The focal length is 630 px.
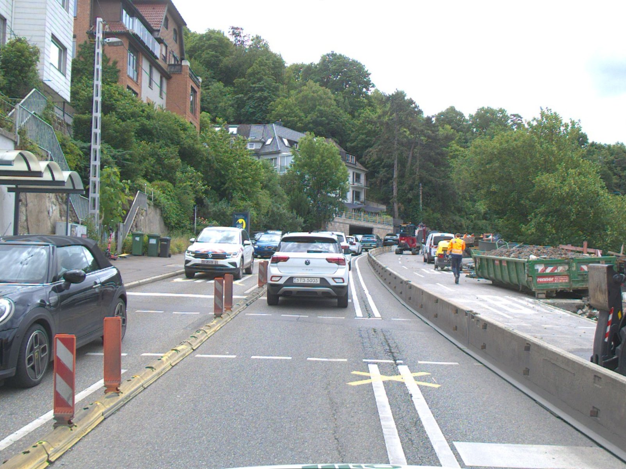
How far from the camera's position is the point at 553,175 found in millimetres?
36393

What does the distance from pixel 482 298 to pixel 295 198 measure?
52.2 m

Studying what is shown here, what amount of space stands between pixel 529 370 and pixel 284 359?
2885 millimetres

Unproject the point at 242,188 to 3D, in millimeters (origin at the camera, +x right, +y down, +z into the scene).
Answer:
(-5561, -3521, 50204)

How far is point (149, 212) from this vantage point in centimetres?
3579

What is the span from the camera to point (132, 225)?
3200 cm

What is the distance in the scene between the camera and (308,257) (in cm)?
1271

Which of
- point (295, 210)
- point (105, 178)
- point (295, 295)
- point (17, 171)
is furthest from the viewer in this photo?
point (295, 210)

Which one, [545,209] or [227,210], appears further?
[227,210]

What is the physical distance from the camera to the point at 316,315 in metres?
12.3

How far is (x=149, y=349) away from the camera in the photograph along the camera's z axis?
8.31 m

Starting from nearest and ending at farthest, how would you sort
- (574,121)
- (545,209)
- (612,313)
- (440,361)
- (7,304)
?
(612,313) < (7,304) < (440,361) < (545,209) < (574,121)

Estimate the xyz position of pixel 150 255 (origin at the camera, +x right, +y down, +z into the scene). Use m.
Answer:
(-7.79, 0.96, 30.25)

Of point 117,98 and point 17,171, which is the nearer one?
point 17,171

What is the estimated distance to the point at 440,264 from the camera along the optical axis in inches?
1181

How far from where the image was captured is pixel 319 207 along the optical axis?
77.6m

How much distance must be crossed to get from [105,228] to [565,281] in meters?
18.1

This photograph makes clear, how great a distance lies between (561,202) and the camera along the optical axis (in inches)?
1461

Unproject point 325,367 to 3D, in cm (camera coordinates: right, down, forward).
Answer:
(15, 148, 732)

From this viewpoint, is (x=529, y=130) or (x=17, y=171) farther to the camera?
(x=529, y=130)

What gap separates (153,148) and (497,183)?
911 inches

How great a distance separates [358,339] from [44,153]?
46.9 ft

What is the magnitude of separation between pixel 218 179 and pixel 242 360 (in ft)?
142
